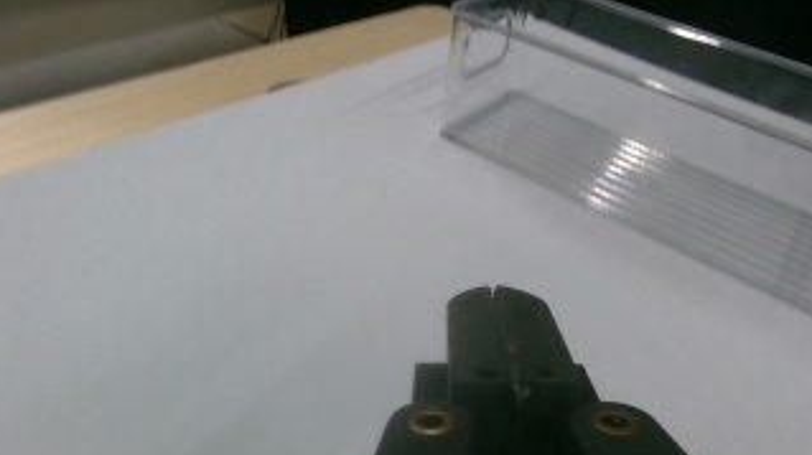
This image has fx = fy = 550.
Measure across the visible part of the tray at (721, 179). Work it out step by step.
True size ≈ 11.6 cm
Edges: (674, 247), (740, 46)
Apparent size = √((740 - 674)² + (247 - 46)²) = 212 px
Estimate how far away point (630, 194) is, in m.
0.31
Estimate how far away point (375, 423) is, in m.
0.19
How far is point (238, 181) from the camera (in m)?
0.27
